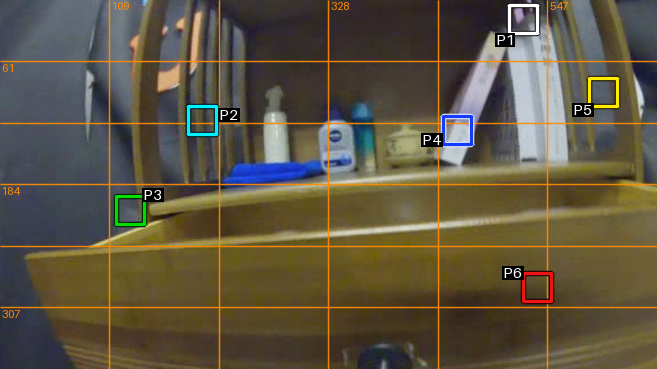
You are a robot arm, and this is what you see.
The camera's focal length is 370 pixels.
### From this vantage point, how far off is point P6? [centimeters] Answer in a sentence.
Looking through the camera, point P6 is about 11.8 centimetres away.

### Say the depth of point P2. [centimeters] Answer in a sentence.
Along the camera's viewing axis, point P2 is 53.9 centimetres out.

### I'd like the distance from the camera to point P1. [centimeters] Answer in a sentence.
Relative to the camera, point P1 sits at a depth of 47.0 centimetres.

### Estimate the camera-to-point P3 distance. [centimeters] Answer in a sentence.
The distance between the lens and point P3 is 112.9 centimetres.

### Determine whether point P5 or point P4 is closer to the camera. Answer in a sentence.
Of point P5 and point P4, nearest the camera position is point P4.

